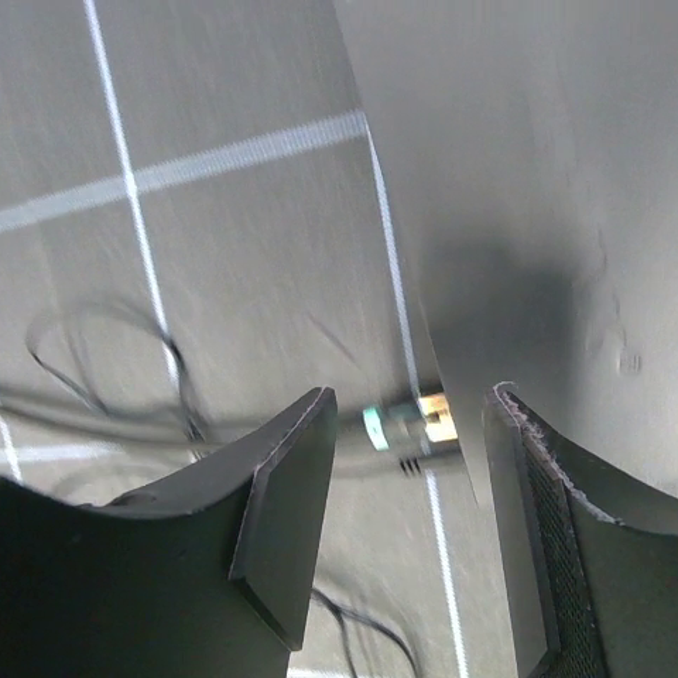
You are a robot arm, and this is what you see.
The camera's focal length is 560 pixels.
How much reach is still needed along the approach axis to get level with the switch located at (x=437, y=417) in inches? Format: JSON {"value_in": 0.5}
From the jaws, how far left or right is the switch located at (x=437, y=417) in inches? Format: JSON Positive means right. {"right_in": 0.3}
